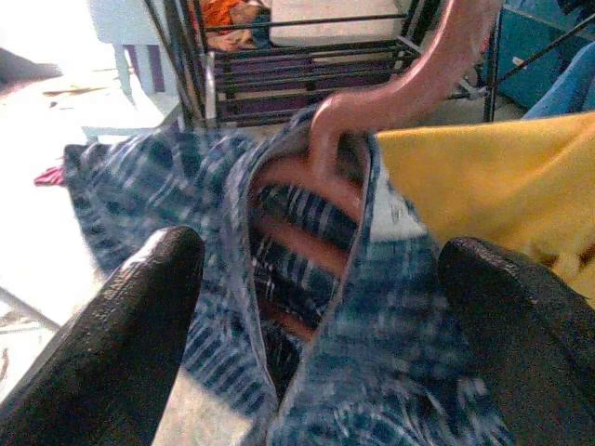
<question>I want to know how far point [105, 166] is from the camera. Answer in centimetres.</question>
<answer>Approx. 13.9 cm.</answer>
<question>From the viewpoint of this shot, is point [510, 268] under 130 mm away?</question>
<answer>Yep.</answer>
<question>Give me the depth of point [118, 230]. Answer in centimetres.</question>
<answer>Approx. 14.7 cm.</answer>
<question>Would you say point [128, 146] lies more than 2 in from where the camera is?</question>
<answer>Yep.</answer>
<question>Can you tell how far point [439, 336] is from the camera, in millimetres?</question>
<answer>Approx. 104 mm.</answer>
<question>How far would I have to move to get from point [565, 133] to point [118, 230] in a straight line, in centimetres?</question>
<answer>Approx. 16.5 cm.</answer>
